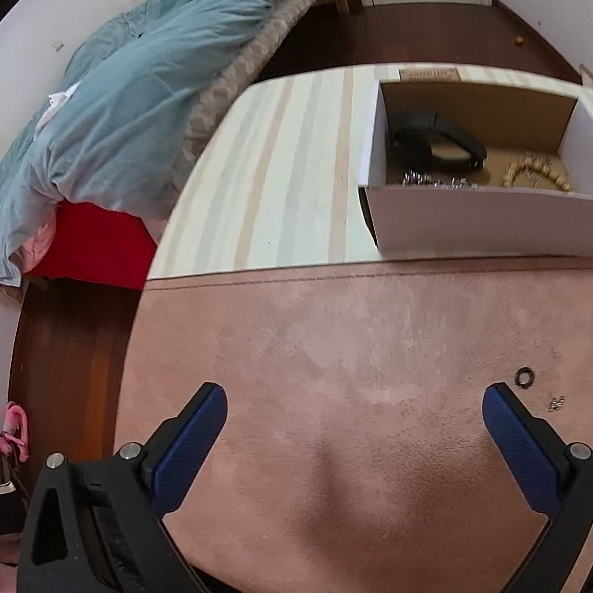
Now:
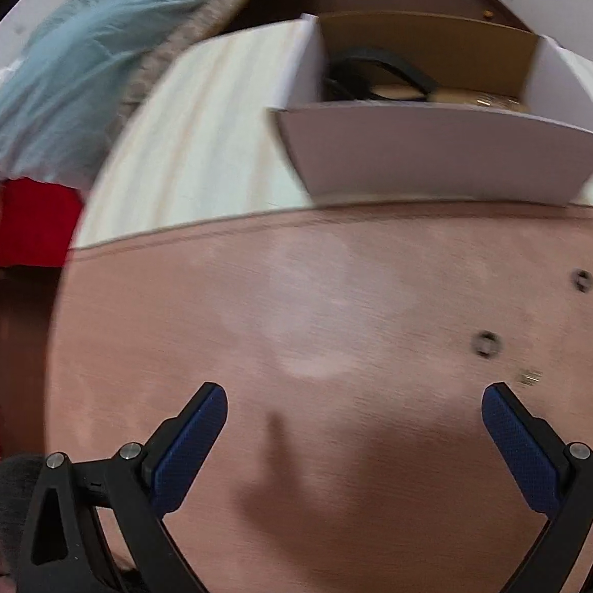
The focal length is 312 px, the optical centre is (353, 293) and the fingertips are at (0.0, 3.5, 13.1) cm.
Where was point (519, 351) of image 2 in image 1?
[549, 383]
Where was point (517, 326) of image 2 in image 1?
[547, 362]
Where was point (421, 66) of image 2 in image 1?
[472, 129]
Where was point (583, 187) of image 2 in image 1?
out of view
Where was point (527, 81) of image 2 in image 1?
[565, 140]
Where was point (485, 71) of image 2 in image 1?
[527, 132]
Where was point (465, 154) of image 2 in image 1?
[513, 223]
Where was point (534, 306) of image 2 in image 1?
[563, 345]
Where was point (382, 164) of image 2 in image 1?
[445, 230]
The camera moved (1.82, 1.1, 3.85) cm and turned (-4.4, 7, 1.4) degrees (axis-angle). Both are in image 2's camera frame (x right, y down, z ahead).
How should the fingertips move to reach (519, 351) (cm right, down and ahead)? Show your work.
Match in image 1: (549, 383)
Lens distortion: too large to triangulate
Depth by eye ≈ 14.9 cm
Right of the camera ≈ 9.0 cm
Down from the camera ≈ 3.1 cm
From the fingertips = (right, down, depth) - fingertips = (9.0, 3.1, 14.9) - (0.0, 3.5, 13.1) = (9.0, -0.4, 1.8) cm
Would closing now pinch that exact spot? no
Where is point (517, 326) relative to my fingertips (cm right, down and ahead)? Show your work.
Match in image 1: (547, 362)
Lens distortion: too large to triangulate
Depth by eye ≈ 15.3 cm
Right of the camera ≈ 8.9 cm
Down from the camera ≈ 1.8 cm
From the fingertips = (right, down, depth) - fingertips = (8.9, 1.8, 15.3) - (0.0, 3.5, 13.1) = (8.9, -1.7, 2.2) cm
Would closing now pinch that exact spot? no
